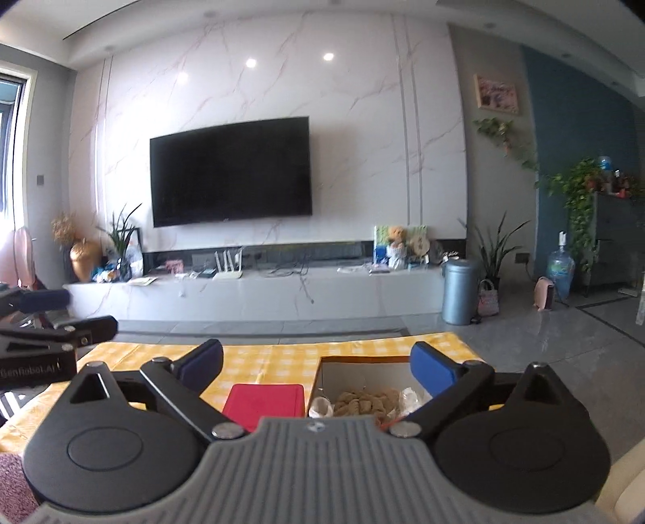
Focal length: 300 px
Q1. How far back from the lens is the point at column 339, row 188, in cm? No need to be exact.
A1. around 204cm

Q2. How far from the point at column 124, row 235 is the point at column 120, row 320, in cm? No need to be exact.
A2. around 68cm

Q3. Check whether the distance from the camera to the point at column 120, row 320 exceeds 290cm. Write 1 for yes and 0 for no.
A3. 0

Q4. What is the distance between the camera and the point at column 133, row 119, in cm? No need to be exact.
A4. around 190cm

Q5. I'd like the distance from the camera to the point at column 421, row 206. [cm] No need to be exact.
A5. around 207cm

